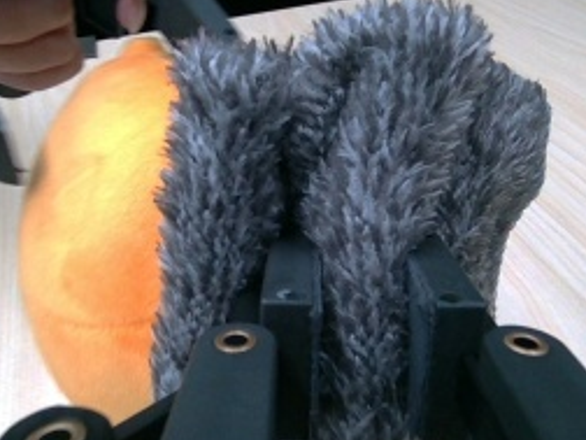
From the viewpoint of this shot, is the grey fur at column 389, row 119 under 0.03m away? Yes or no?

No

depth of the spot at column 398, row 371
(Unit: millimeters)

79

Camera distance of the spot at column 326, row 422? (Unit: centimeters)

8.1

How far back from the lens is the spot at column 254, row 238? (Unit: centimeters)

8.3

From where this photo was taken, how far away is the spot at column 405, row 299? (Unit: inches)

3.1

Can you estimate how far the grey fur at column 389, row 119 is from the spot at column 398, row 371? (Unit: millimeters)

39

